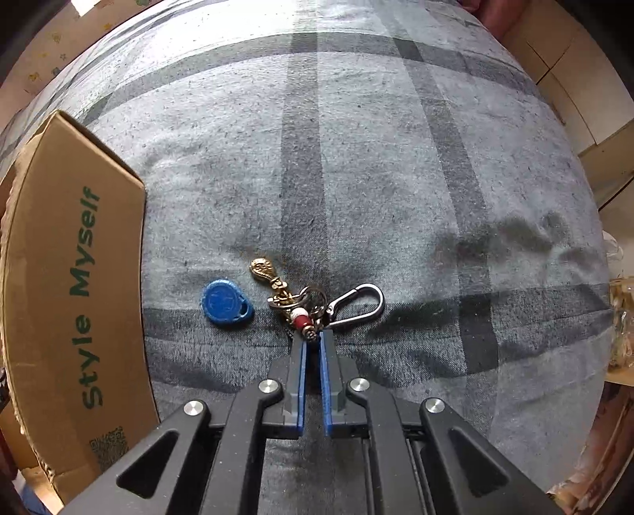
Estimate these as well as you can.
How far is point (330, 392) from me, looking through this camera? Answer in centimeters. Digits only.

7.8

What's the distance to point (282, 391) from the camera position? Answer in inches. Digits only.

3.0

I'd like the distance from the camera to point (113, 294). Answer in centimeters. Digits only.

11.7

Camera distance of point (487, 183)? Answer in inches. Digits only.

5.6

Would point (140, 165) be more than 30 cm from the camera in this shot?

no

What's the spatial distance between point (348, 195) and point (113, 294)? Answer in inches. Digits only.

6.5

